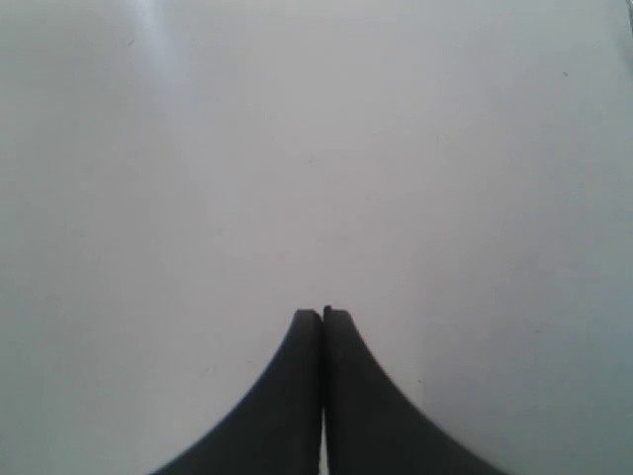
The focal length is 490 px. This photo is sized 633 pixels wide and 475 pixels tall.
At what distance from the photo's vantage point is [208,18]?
1.516ft

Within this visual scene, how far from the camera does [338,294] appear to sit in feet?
0.832

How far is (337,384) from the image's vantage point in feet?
0.275

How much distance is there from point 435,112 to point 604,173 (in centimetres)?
11.4

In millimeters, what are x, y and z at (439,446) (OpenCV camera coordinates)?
(17, 31, 65)

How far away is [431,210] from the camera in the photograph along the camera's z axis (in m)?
0.289

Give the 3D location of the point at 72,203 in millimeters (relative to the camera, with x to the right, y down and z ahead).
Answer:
(-153, -8, 311)

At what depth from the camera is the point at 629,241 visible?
0.265m

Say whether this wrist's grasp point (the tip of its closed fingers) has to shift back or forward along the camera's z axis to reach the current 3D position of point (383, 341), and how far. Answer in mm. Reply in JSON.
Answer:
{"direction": "forward", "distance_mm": 115}

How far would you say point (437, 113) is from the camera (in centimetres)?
34.8

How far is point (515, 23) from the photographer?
1.369 ft

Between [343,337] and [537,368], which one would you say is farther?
[537,368]

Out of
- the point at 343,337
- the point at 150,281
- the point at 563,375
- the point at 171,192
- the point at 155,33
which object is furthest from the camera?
the point at 155,33

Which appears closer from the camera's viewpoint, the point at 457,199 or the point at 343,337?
the point at 343,337

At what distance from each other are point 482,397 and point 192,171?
0.219 m

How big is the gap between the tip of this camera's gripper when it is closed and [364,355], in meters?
0.028

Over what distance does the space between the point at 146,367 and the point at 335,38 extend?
1.019 ft

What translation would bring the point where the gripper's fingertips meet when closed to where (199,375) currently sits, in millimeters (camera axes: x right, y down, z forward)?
(-56, 43, 109)

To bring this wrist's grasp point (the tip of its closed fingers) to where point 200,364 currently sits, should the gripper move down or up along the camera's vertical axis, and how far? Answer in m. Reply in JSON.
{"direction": "down", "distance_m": 0.039}

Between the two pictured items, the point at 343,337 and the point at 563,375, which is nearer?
the point at 343,337

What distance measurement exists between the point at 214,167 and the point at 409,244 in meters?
0.141

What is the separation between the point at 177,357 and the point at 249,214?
0.096 m

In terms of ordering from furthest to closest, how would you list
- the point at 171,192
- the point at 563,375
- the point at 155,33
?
the point at 155,33 → the point at 171,192 → the point at 563,375

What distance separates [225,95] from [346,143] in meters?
0.112

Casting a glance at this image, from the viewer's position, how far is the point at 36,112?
381 mm

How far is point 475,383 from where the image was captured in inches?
8.59

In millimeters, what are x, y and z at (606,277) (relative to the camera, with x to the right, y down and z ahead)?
(149, 32, 251)
